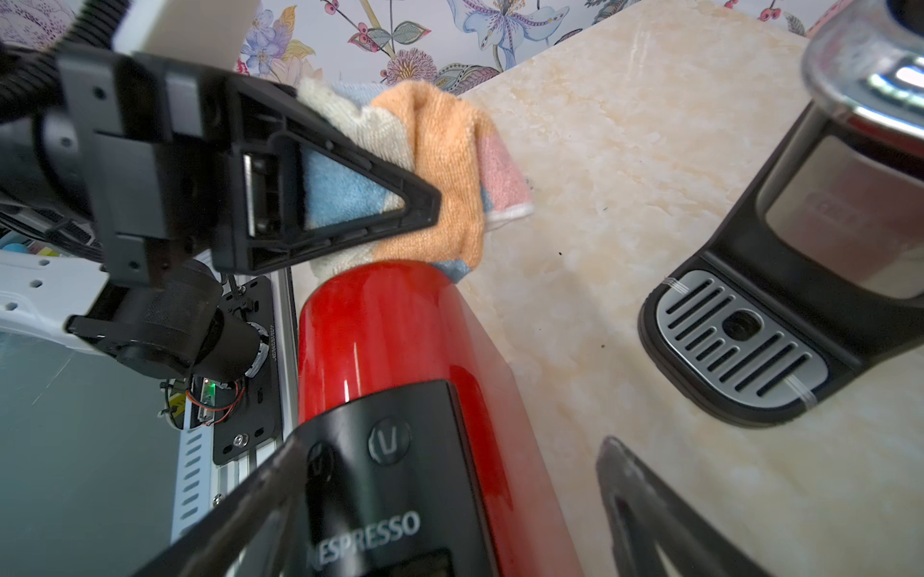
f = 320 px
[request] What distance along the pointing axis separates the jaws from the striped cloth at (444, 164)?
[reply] 66 millimeters.
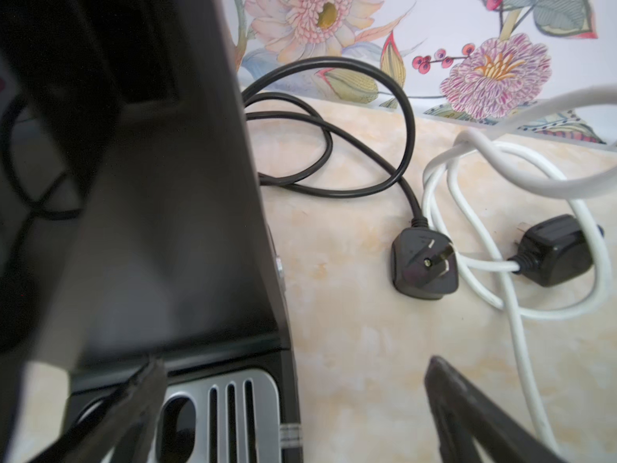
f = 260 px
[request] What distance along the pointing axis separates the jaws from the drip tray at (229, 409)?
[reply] 18 millimeters.
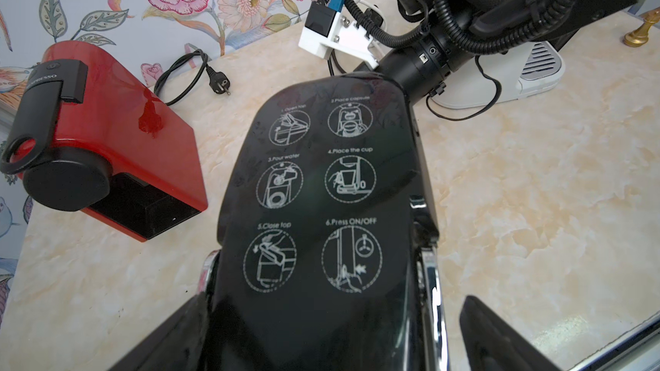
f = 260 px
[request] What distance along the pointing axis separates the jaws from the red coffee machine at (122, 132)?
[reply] 221 millimeters.
